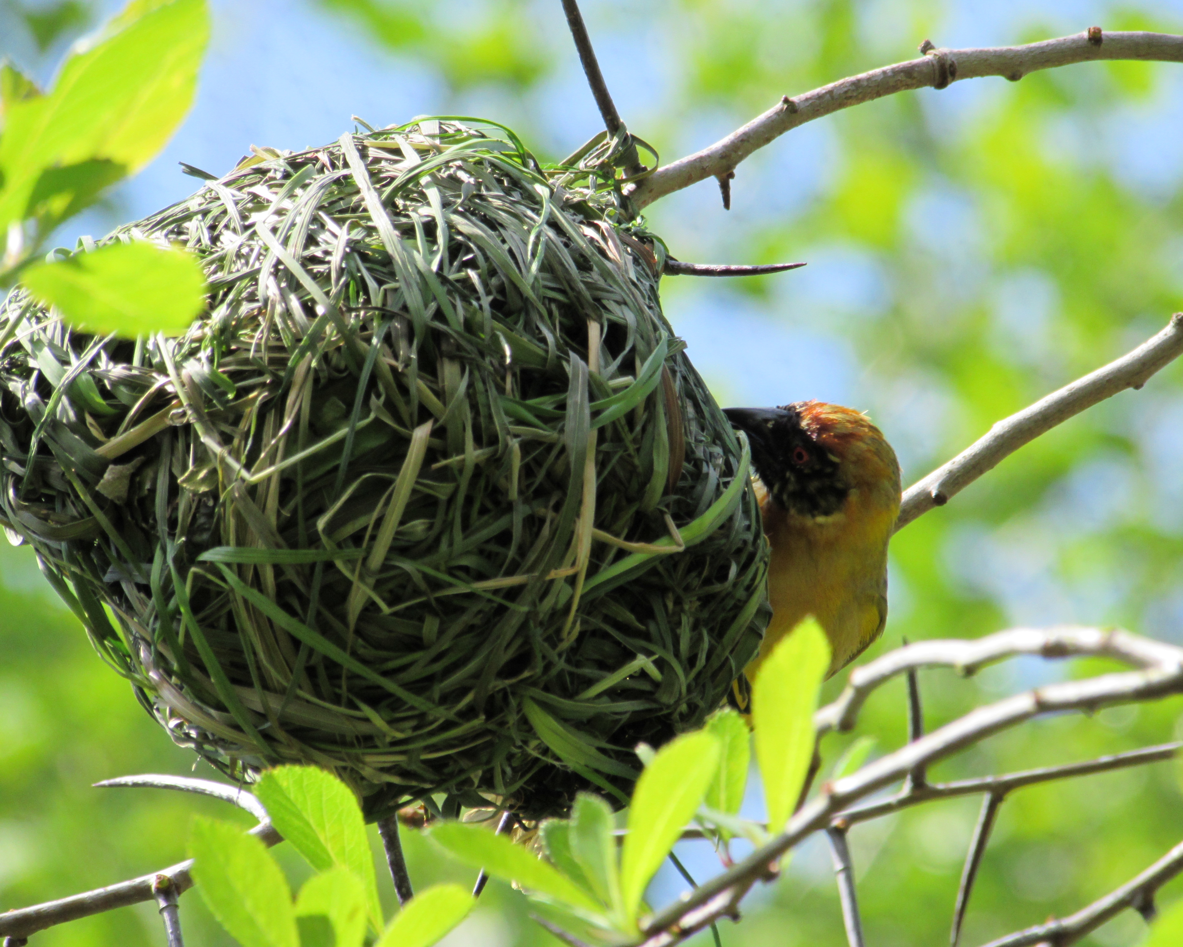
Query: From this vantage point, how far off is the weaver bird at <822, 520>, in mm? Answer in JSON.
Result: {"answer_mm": 324}
